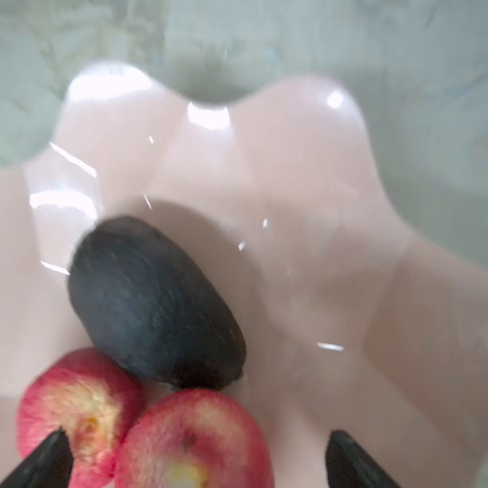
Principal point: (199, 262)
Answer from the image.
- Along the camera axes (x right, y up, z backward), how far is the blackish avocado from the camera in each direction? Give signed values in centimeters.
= [-1.7, -1.9, -13.3]
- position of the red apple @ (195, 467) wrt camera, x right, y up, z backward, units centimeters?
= [-0.1, -6.6, -11.6]
